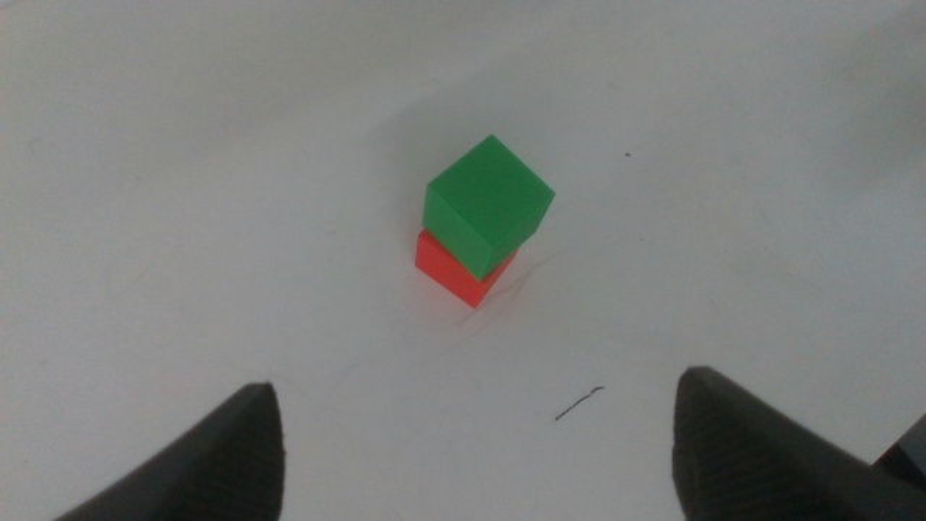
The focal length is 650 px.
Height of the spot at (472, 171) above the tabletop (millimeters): 113
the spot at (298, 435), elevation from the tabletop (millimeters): 0
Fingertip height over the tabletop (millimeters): 282
